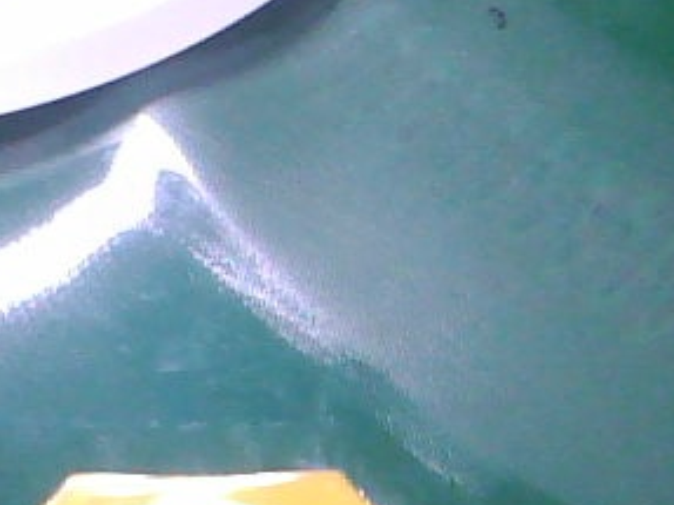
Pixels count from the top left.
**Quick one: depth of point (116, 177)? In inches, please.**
18.0 in.

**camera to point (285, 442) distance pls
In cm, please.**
39.9 cm.

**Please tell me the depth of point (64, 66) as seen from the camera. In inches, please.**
17.9 in.

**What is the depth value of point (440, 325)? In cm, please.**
42.7 cm.

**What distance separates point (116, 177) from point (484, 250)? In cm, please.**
14.6 cm.

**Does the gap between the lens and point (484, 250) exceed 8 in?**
Yes.

